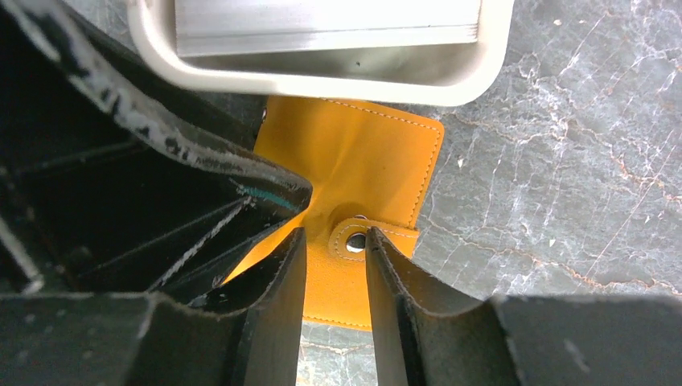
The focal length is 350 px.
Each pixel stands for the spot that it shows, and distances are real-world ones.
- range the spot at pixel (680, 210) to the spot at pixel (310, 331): 21.5 cm
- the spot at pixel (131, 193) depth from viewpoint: 6.7 cm
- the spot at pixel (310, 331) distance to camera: 18.2 cm
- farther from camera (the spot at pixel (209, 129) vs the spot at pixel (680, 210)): the spot at pixel (680, 210)
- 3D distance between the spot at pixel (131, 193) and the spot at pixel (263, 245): 9.0 cm
